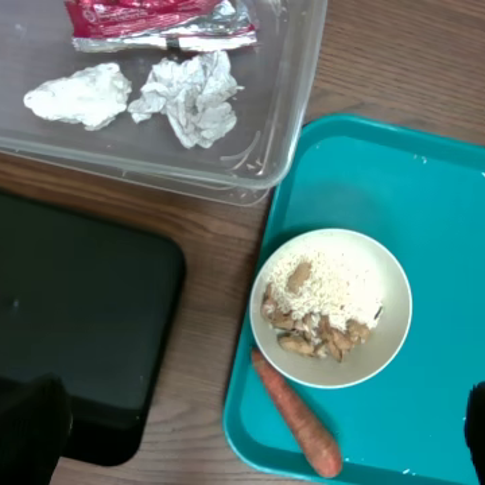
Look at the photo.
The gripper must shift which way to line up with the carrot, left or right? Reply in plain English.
Pretty sure it's right.
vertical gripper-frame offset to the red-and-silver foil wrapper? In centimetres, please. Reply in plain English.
7 centimetres up in the wrist view.
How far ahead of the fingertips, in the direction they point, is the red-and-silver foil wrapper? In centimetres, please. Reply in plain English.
Something like 27 centimetres.
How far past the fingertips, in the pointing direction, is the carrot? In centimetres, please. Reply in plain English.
Still 17 centimetres.
